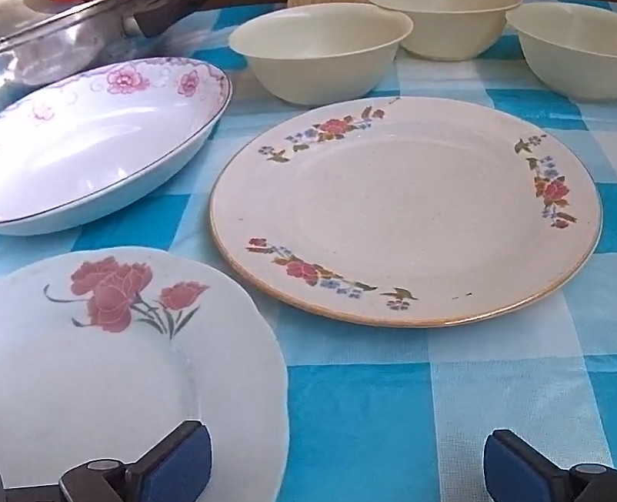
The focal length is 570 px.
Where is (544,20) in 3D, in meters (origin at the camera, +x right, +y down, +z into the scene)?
(0.167, -0.172, 0.372)

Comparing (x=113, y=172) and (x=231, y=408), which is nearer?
(x=231, y=408)

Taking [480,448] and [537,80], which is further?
[537,80]

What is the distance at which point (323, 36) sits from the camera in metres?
0.39

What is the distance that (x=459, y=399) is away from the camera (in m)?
0.18

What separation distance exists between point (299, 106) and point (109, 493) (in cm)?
30.5

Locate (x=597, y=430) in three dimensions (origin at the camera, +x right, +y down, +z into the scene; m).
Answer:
(0.094, 0.057, 0.164)

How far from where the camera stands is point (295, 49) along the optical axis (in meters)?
0.39

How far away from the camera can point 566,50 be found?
0.999 ft

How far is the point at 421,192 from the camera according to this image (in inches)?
10.41

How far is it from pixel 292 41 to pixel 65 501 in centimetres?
36.3

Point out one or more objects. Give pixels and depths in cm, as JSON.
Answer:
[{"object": "red flower", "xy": [109, 296], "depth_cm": 22.3}, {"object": "deep pink-flowered dish", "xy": [85, 148], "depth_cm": 34.5}]

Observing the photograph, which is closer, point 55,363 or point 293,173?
point 55,363

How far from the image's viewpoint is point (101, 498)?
0.08 meters

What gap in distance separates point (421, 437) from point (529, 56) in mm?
278

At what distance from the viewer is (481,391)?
0.18m

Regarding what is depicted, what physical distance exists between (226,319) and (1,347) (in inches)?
3.99

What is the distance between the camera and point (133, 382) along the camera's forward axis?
193 mm
